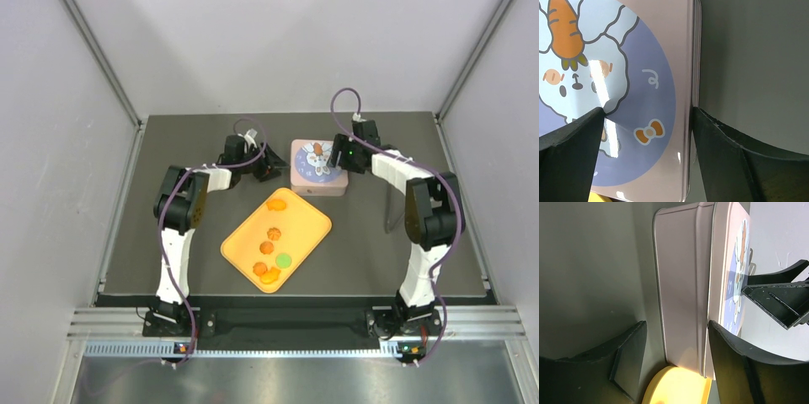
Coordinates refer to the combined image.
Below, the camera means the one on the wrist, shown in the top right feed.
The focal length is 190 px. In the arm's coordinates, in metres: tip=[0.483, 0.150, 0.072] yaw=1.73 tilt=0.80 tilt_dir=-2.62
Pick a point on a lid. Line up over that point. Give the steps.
Lid: pixel (645, 130)
Going straight down, the gripper lands at: (647, 111)
Offset right in the picture ≈ 0.003 m
Offset up in the picture ≈ -0.011 m
Picture right, in the arm's axes = (cos(yaw), sin(yaw)) = (cos(1.73), sin(1.73)) = (-0.159, 0.987)
Picture up, in the arm's axes = (-sin(yaw), cos(yaw)) = (-0.987, -0.159)
Move = offset right × picture right + offset up × picture up = 0.003 × (-0.159, 0.987) + (-0.011) × (-0.987, -0.159) = (0.010, 0.005) m
Goal = tip + move = (0.483, 0.150) + (0.010, 0.005) = (0.493, 0.155) m
Distance to move = √(0.010² + 0.005²) = 0.011 m
Already lined up (within 0.02 m)? 0.011 < 0.02, so yes
